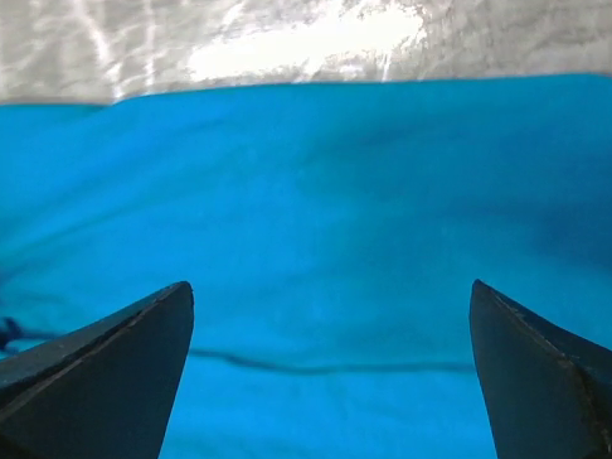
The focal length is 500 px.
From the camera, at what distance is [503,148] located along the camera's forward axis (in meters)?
0.153

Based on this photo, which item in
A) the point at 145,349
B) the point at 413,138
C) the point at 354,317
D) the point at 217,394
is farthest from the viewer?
the point at 217,394

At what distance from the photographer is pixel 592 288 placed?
15.5 cm

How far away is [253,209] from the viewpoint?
20.4 centimetres

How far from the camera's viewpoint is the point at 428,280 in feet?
0.599

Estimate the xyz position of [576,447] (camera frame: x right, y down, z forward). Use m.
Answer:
(0.043, 0.035, 0.075)

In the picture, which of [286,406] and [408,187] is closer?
[408,187]

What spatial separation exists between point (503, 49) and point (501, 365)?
0.096 meters

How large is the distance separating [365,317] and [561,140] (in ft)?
0.323

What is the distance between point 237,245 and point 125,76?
84mm

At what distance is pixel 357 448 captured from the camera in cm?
23.0

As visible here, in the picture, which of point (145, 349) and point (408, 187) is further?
point (408, 187)

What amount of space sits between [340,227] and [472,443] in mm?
107

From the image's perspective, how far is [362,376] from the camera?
0.697 ft

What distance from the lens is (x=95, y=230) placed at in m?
0.245

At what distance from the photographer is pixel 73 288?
26.8 cm

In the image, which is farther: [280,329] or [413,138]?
[280,329]

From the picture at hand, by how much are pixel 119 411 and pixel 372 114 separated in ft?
0.379

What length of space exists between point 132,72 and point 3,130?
0.086m

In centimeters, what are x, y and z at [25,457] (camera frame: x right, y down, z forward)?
(-4.2, 3.4, 7.6)

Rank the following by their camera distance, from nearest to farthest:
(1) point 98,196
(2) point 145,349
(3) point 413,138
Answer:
(2) point 145,349
(3) point 413,138
(1) point 98,196

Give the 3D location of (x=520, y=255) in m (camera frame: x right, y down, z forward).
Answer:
(0.073, 0.009, 0.164)

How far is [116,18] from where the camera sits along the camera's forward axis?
204 mm
